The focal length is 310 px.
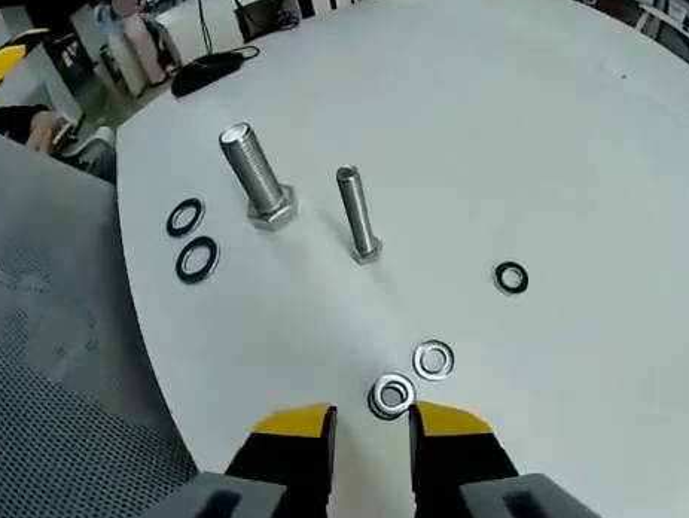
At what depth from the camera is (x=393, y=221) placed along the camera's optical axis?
0.180 meters

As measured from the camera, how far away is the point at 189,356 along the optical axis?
0.527ft

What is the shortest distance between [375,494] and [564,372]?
106 mm

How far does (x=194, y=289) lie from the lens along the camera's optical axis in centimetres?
18.4

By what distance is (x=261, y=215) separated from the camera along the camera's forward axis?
7.38 inches

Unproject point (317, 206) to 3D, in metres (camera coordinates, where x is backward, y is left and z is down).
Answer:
(-0.197, 0.017, -0.033)

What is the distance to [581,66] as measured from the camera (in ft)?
0.854

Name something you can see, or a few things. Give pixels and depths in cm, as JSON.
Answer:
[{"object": "silver washer", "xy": [392, 395], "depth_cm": 13.2}, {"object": "white bench", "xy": [576, 182], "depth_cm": 17.1}, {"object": "thicker bolt", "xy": [255, 174], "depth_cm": 16.2}, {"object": "slim stud", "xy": [356, 213], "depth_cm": 13.8}]

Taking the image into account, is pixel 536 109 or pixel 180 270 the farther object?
pixel 536 109

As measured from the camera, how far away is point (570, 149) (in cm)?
18.7

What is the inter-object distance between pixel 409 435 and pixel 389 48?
0.383 metres

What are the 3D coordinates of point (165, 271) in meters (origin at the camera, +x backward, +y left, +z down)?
(-0.197, 0.127, 0.008)

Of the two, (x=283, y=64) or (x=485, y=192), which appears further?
(x=283, y=64)

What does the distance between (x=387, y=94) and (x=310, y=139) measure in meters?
0.085

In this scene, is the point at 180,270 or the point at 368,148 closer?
the point at 180,270

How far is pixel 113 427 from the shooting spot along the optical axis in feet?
0.434

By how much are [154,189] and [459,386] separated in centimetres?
29.1

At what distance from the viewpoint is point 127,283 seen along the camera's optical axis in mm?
228
